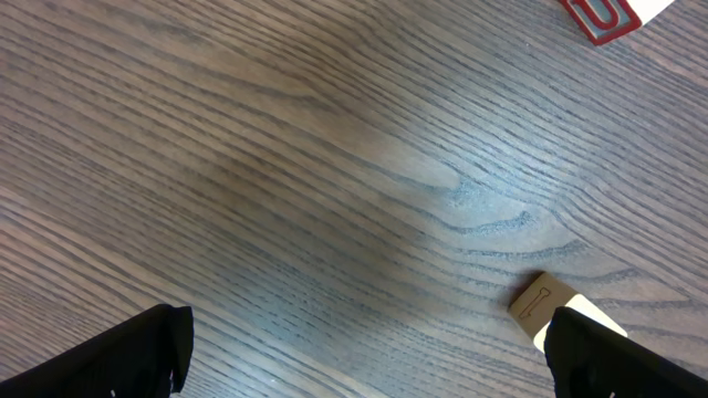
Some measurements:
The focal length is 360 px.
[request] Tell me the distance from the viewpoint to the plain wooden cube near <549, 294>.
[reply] Approximately 6.5in
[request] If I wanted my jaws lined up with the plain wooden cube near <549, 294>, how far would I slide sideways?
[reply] 3.5in right
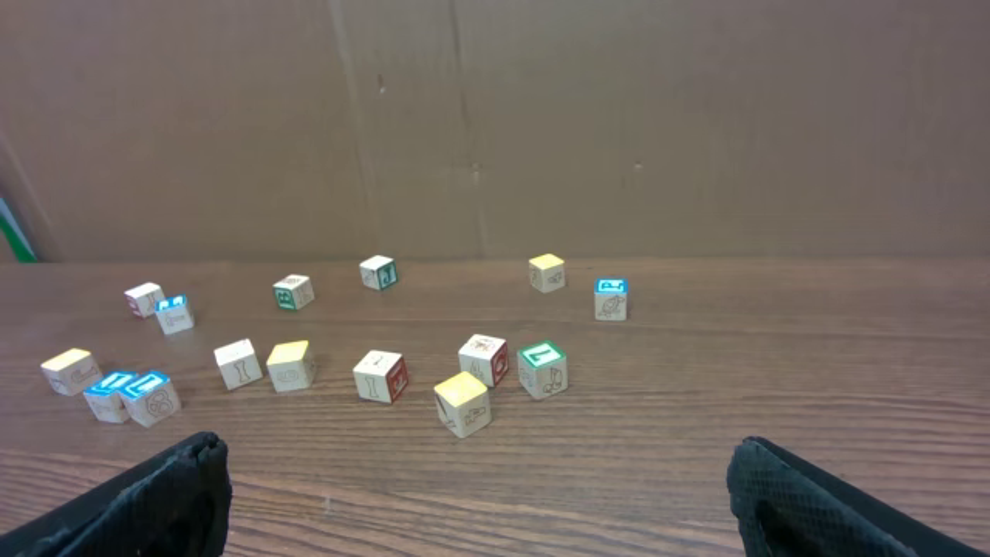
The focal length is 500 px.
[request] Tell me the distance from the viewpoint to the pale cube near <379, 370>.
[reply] Approximately 15.8in
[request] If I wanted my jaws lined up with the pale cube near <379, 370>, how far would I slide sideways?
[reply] 3.6in left
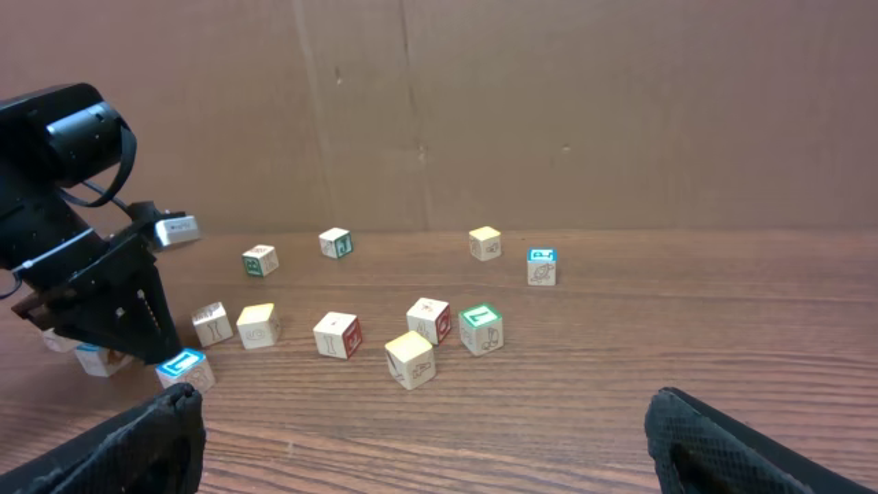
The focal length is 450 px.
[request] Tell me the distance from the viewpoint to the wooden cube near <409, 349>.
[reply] Approximately 14.3in
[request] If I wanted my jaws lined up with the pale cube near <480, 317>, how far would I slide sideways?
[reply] 1.5in right
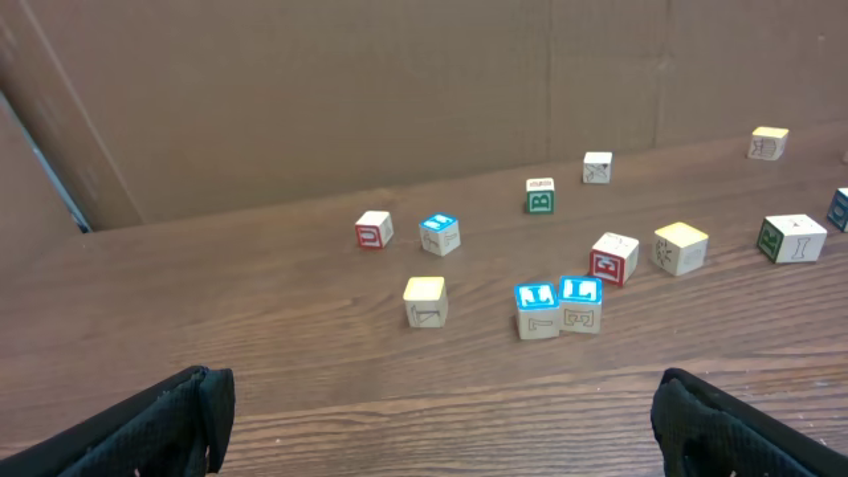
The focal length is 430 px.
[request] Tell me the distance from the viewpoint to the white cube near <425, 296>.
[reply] Approximately 13.4in
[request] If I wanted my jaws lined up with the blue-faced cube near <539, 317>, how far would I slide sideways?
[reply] 3.3in right
